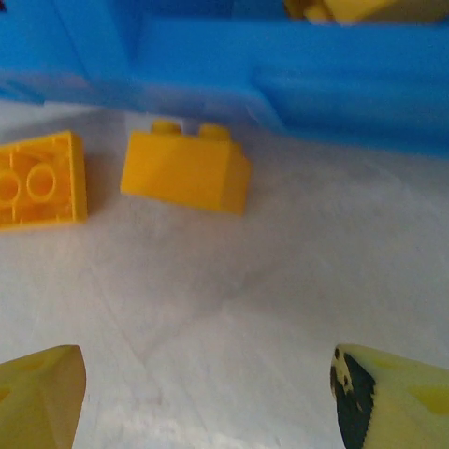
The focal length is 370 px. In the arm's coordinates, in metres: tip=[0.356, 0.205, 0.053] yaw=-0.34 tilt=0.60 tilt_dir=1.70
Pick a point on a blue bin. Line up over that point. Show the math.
Blue bin: pixel (421, 89)
Where the gripper would land: (239, 331)
Error right in the image ≈ 0.047 m
Error up in the image ≈ 0.058 m
Image right, in the arm's axes = (cos(yaw), sin(yaw)) = (cos(-0.34), sin(-0.34)) = (0.943, -0.333)
Image up, in the arm's axes = (-sin(yaw), cos(yaw)) = (0.333, 0.943)
Move = error right × image right + error up × image up = 0.047 × (0.943, -0.333) + 0.058 × (0.333, 0.943) = (0.064, 0.039) m
Goal = tip + move = (0.356, 0.205) + (0.064, 0.039) = (0.420, 0.244) m
Length of the move = √(0.064² + 0.039²) = 0.075 m
Lined up before the move (within 0.02 m)? 0.075 ≥ 0.02, so no
